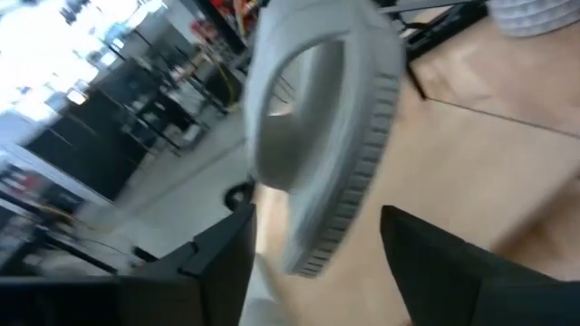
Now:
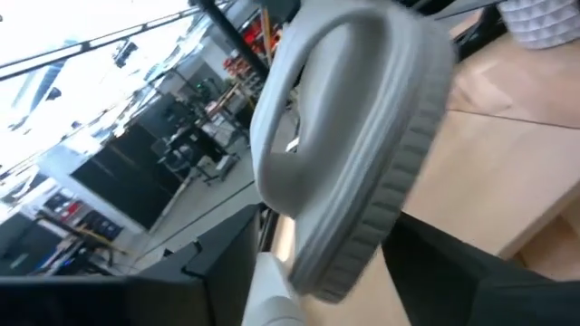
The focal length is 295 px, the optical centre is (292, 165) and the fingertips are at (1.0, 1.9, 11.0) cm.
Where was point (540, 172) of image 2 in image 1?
[518, 173]
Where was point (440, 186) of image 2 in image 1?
[420, 180]
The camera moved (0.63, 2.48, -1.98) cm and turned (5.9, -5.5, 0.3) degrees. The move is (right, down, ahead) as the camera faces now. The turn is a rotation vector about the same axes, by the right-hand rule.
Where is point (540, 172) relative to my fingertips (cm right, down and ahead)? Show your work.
Same point in image 1: (518, 173)
Lens distortion: small
With the camera's turn undone = (518, 173) rotated by (-5.9, 5.5, -0.3) degrees = (569, 204)
Shift in y = 204 - 172 = 32 px
Pixels from centre = 204 - 165 = 39 px
Depth = (focal length * move down - pixels from centre * move ahead) / shift = (295 * 2.48 - 39 * (-1.98)) / 32 = (731.6 - (-77.22)) / 32 = 808.82 / 32 = 25.3 cm
Right of the camera ~ 21.6 cm
Down from the camera ~ 0.6 cm
Offset = (right, down, depth) - fingertips = (21.6, 0.6, 25.3) - (1.0, 1.9, 11.0) = (20.6, -1.3, 14.3) cm
Between the fingers? no
